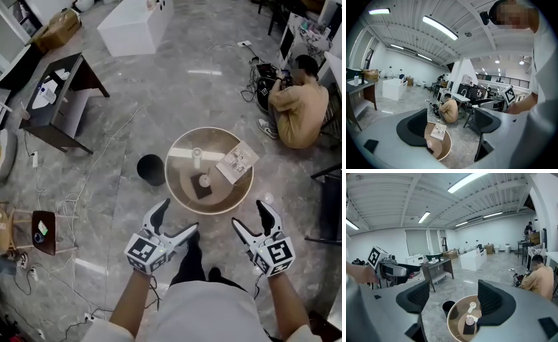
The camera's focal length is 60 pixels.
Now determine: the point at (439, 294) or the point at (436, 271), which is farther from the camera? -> the point at (436, 271)
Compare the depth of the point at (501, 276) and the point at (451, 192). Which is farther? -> the point at (501, 276)
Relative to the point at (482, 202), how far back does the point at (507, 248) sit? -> 133 centimetres
